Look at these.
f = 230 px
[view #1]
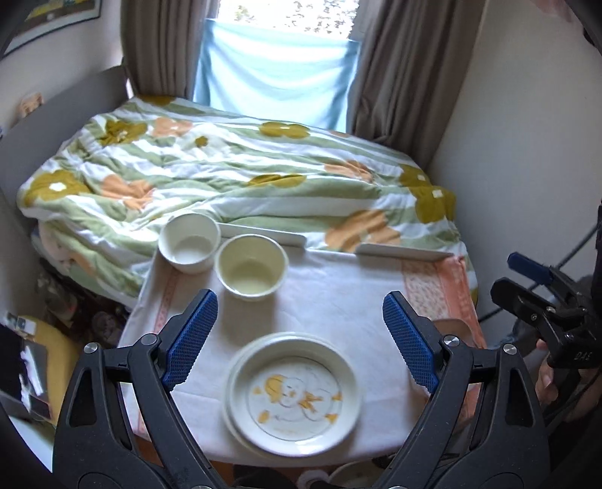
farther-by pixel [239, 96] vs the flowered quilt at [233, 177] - 40.9 cm
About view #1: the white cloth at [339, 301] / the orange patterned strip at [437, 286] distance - 25.1 cm
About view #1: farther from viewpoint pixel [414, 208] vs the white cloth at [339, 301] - pixel [414, 208]
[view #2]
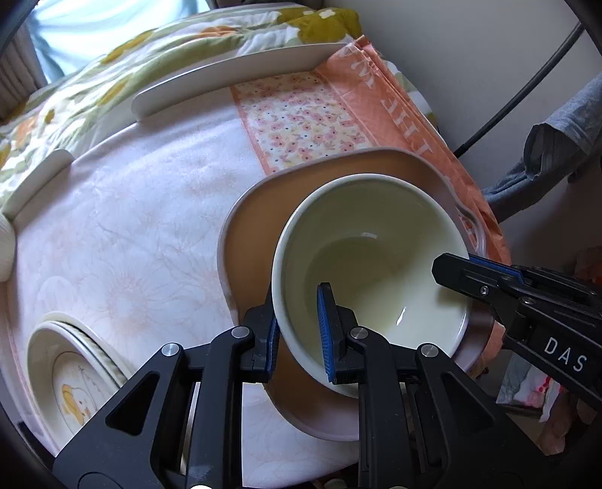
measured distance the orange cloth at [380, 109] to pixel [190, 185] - 19.3 cm
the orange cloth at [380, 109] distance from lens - 19.9 cm
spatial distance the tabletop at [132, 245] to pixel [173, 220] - 4.4 cm
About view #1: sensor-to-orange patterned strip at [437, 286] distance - 45.3 cm
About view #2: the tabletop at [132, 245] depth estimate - 15.3 cm
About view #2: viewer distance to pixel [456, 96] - 48.3 cm
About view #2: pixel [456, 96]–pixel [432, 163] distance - 57.1 cm
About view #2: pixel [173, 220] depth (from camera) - 16.5 cm
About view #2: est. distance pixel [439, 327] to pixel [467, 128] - 66.9 cm
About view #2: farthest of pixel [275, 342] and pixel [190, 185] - pixel [190, 185]
